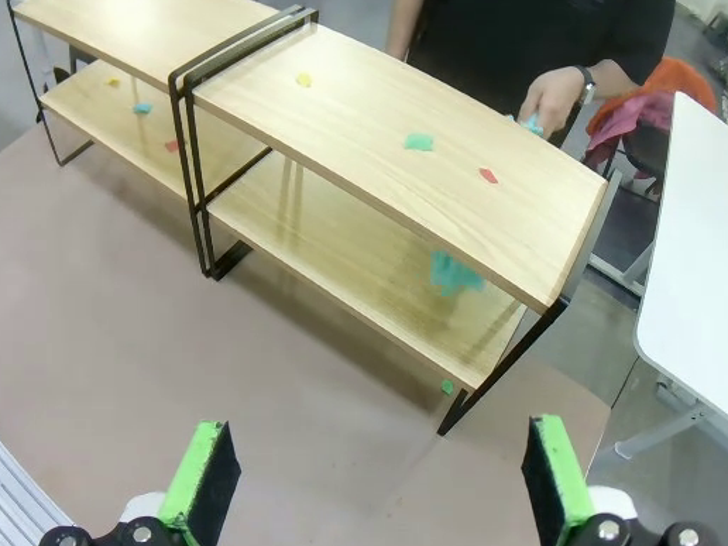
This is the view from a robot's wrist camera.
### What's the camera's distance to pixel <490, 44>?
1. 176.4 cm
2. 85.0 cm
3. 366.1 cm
2.

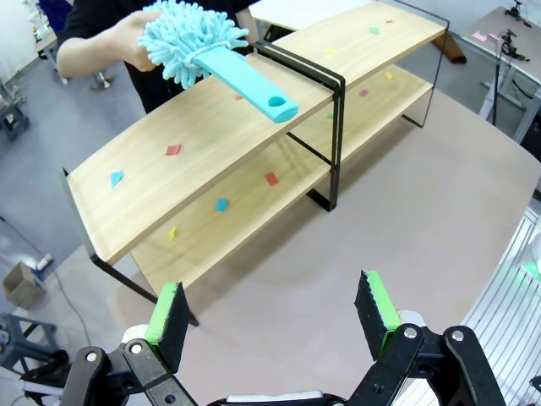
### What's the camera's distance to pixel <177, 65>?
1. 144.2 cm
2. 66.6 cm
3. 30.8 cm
3.

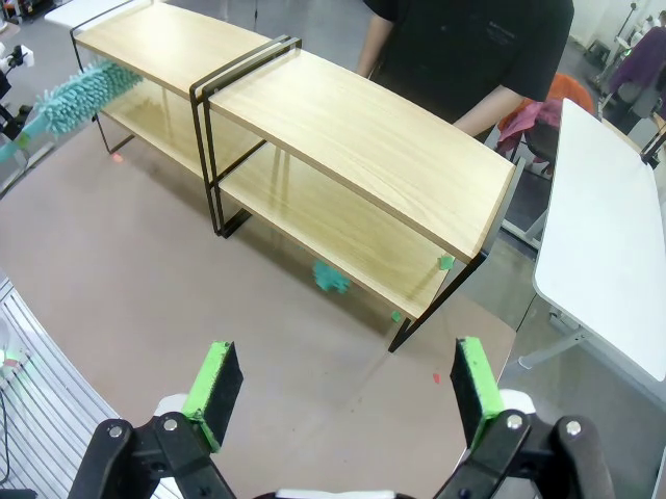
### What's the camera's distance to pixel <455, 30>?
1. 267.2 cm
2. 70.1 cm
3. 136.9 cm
2.

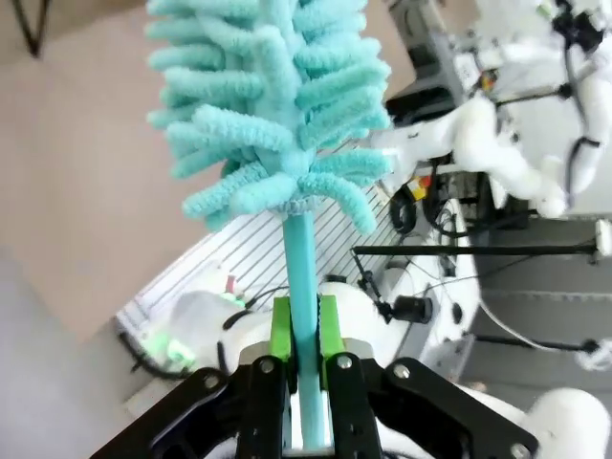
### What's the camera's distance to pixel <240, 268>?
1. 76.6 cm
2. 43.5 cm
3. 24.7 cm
1.

